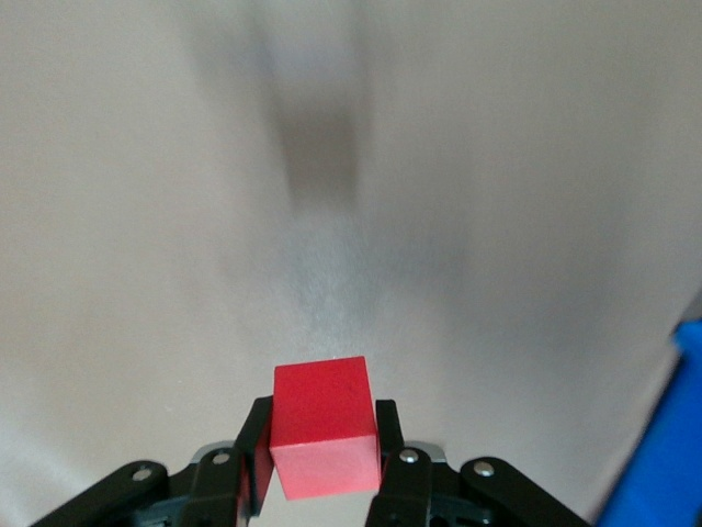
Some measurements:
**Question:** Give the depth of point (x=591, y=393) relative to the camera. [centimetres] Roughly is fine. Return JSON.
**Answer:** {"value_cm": 33}

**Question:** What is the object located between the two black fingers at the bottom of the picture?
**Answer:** A red cube.

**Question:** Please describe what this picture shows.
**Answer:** A black two-fingered gripper holds a red cube above a shiny, greyish surface, with part of a blue object visible at the lower right.

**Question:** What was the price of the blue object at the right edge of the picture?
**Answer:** The photo cannot tell.

